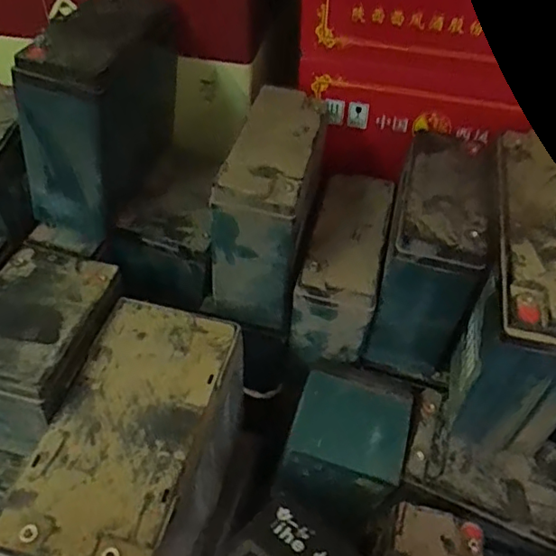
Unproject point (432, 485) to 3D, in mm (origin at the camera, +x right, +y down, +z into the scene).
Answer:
(132, 176, 485)

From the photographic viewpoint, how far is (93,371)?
468mm

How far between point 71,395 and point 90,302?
8.2 centimetres

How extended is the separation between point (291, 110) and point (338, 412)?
0.285m

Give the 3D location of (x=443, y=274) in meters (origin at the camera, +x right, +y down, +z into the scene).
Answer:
(0.138, -0.003, 0.475)

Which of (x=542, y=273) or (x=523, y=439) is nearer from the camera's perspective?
(x=542, y=273)

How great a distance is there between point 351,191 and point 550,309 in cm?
24.5

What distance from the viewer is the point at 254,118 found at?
53.0 cm

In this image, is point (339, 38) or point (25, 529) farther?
point (339, 38)

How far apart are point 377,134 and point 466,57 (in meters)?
0.118

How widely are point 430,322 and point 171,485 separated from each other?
260 millimetres

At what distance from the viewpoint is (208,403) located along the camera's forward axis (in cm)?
45.2

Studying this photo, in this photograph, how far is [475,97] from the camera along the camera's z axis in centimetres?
57.5

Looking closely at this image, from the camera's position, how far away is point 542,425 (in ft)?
1.542

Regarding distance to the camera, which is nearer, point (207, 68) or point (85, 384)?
point (85, 384)

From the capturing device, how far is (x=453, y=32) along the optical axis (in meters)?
0.532

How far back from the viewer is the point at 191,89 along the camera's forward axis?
0.608 meters

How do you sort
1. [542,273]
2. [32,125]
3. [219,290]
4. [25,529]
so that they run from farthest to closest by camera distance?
[219,290] → [32,125] → [542,273] → [25,529]

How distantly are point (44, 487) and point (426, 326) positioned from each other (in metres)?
0.337

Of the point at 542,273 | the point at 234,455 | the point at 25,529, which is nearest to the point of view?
the point at 25,529

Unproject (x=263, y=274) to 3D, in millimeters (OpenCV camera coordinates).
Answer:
(-14, -3, 519)

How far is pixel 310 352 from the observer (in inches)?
22.55

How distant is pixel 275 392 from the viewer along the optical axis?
2.092ft
